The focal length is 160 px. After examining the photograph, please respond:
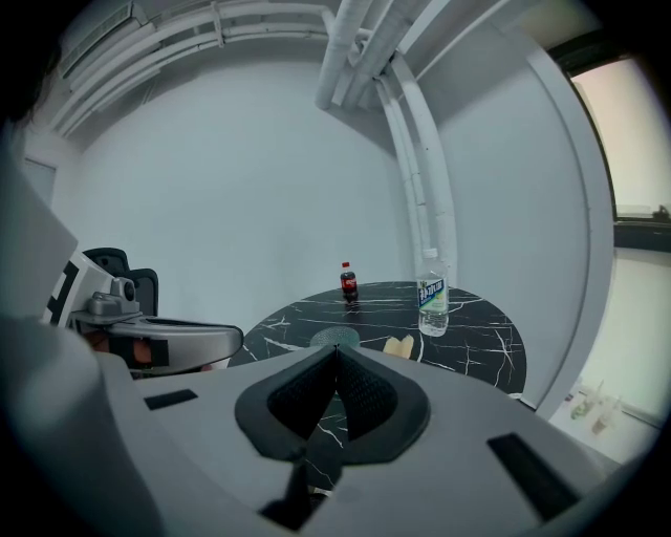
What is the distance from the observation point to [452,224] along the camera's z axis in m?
0.588

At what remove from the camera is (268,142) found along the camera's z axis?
2.633ft

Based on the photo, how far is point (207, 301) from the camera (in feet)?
2.678

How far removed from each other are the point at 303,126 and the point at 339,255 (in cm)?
91.6

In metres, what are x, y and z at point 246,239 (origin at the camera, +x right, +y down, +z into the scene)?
(-0.532, -0.162, 0.847)

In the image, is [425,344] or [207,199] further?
[207,199]

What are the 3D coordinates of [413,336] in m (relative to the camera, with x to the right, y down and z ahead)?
(0.182, 0.165, 0.341)

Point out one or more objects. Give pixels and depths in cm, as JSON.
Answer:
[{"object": "cup", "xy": [336, 336], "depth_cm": 25.2}]

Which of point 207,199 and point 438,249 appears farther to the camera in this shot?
point 207,199

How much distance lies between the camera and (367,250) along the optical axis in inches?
41.02

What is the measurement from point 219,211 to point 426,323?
111.4 cm

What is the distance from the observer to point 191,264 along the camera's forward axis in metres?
0.770

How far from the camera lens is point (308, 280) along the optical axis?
38.05 inches

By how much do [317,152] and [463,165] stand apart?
84.9 cm

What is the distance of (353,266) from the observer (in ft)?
3.382

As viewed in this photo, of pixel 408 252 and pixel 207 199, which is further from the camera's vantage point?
pixel 408 252

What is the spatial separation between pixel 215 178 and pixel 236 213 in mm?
276

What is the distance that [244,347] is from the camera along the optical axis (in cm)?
39.0
